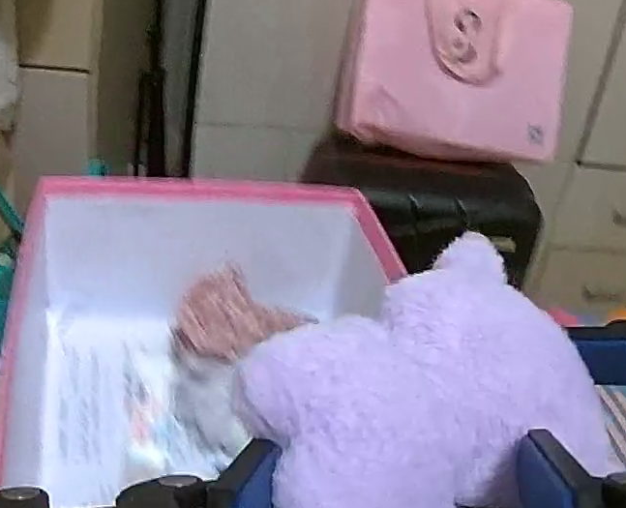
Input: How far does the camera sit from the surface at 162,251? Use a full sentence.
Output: Relative to the camera, the surface at 162,251 sits at a depth of 44.3cm.
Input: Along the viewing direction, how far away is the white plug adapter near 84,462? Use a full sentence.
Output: I can't answer that: there isn't a white plug adapter in the photo.
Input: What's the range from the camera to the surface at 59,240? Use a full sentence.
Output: The surface at 59,240 has a depth from the camera of 42.4cm.
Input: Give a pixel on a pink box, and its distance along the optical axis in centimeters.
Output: 198,194, 42.8cm
